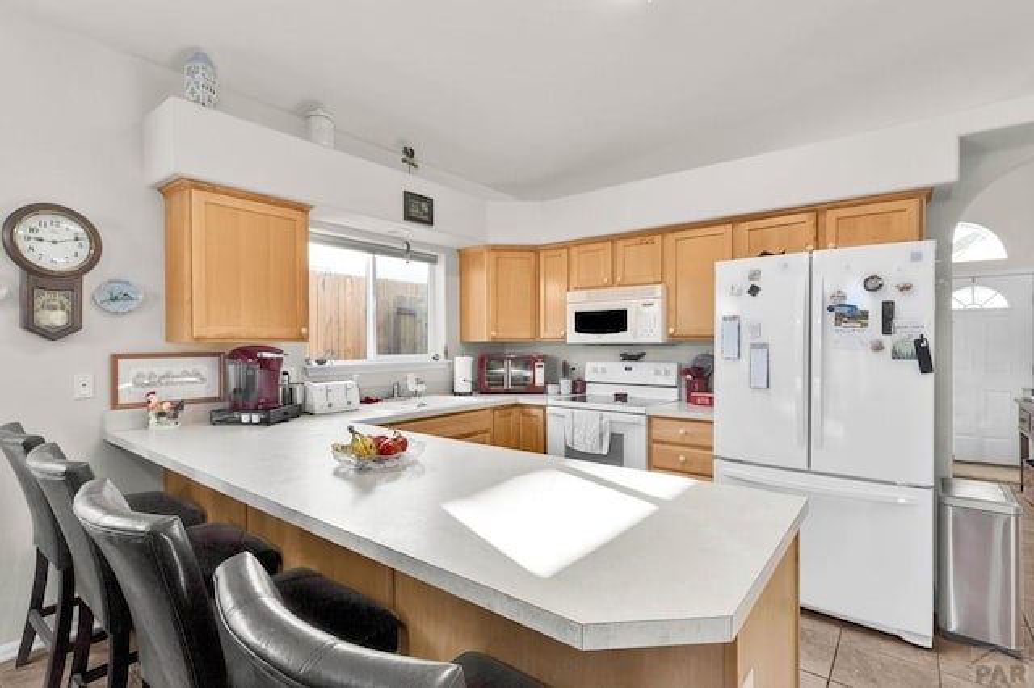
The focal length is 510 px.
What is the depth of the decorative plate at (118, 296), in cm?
240.4
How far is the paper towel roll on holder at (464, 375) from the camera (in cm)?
410.5
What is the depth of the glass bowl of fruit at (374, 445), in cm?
167.3
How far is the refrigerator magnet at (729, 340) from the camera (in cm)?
269.9
